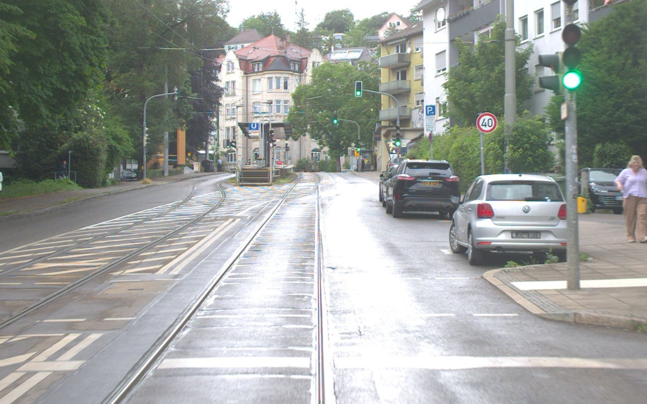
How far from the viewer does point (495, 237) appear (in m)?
20.0

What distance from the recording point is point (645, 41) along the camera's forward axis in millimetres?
45064

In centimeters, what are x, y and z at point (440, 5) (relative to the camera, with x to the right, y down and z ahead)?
(718, -1196, 7822)

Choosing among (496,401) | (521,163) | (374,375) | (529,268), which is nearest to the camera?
(496,401)

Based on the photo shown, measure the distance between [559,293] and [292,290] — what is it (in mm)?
3657

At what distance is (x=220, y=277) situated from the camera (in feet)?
64.8

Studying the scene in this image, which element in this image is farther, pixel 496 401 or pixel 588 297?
pixel 588 297

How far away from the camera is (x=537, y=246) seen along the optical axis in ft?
65.3

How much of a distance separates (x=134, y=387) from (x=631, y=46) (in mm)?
37733

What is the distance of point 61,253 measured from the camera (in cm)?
2537

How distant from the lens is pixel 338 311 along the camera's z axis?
15.1 metres

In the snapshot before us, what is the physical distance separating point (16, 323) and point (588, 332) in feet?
20.6

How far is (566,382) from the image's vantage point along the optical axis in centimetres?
990

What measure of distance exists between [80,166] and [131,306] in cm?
5691

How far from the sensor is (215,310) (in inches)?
596

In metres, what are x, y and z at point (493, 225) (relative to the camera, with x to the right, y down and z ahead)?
(2.66, 0.36, 20.06)

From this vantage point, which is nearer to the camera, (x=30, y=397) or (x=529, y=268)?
(x=30, y=397)

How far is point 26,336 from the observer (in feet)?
43.8

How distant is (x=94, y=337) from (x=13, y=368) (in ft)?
7.21

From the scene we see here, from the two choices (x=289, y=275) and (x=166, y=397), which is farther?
(x=289, y=275)

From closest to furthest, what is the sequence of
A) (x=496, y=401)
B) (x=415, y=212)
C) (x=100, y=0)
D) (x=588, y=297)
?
(x=496, y=401), (x=588, y=297), (x=415, y=212), (x=100, y=0)

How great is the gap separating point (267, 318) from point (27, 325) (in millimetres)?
2764

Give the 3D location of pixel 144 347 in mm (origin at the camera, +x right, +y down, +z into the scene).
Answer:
(-1732, 1402, 12405)
